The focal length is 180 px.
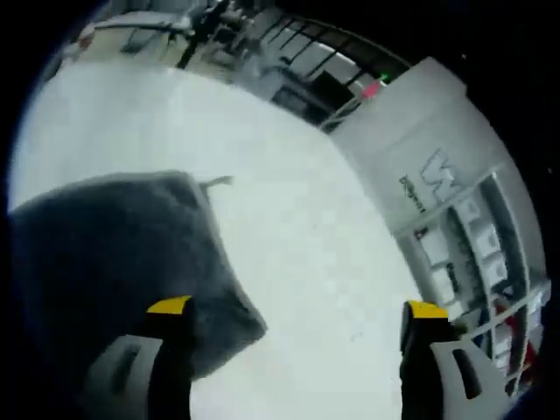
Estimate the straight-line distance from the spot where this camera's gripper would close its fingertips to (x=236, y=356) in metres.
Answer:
0.10

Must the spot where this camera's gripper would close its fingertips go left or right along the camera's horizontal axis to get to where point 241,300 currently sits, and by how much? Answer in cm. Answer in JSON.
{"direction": "left", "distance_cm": 6.0}

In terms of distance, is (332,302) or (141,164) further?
(332,302)

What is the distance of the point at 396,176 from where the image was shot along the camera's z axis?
2066 mm

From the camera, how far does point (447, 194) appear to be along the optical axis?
1.66 metres

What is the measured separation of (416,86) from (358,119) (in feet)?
3.32

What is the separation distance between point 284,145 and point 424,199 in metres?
2.18

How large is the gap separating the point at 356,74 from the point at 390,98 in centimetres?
137.0

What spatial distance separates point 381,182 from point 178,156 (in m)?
2.41

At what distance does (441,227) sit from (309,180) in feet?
7.31

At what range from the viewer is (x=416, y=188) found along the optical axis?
1.92 m

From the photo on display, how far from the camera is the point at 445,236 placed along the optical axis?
5.566ft

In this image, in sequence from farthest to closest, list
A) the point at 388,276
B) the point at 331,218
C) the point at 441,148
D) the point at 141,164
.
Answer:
the point at 441,148
the point at 388,276
the point at 331,218
the point at 141,164

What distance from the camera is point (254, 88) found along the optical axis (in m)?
1.74

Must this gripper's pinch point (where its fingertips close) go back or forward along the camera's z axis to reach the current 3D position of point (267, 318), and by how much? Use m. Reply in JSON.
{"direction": "forward", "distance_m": 0.051}

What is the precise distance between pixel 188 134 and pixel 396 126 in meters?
2.44

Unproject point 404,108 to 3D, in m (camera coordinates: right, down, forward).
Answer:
(1.431, -1.399, 1.738)

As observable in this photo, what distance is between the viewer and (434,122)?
1607 mm

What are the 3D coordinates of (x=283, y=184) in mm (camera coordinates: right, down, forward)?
(-17, -62, 339)

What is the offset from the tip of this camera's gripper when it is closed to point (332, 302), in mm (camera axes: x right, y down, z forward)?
(51, 74, 132)

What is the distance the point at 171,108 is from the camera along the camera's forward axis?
23.5cm

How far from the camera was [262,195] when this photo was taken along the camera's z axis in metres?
0.28

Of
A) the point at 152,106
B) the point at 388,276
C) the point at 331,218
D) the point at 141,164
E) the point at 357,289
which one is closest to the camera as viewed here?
the point at 141,164

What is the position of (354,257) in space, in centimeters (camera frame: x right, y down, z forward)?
(13.4, 8.6, 37.8)

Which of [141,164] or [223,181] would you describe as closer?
[141,164]

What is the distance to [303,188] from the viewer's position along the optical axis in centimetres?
38.2

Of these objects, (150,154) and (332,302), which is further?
(332,302)
